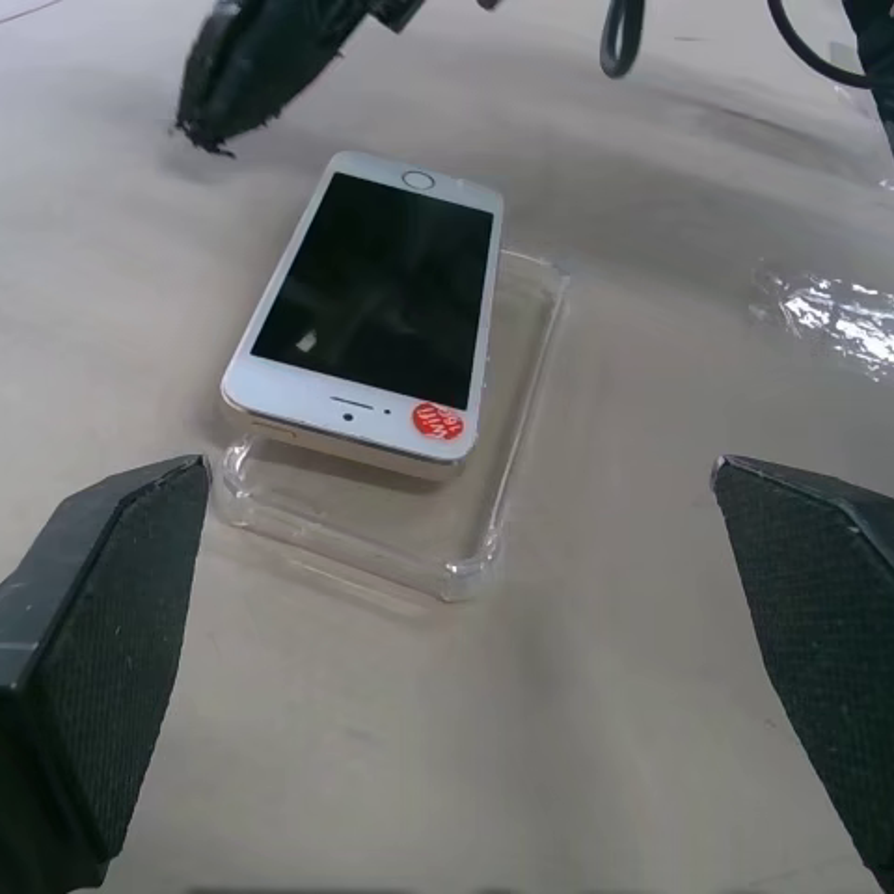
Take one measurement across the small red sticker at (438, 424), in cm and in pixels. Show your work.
Physical size: about 1.2 cm
Endpoints: (412, 411), (460, 435)
Apparent size = sqrt((460 - 412)^2 + (435 - 411)^2) = 54 px
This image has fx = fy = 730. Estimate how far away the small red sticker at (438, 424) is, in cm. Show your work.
Depth = focal length * physical size / apparent size = 730 * 1.2 / 54 = 16.2 cm
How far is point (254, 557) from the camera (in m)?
0.143
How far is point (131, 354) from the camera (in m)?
0.174
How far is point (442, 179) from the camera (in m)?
0.231
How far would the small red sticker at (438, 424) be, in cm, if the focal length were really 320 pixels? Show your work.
Depth = focal length * physical size / apparent size = 320 * 1.2 / 54 = 7.1 cm
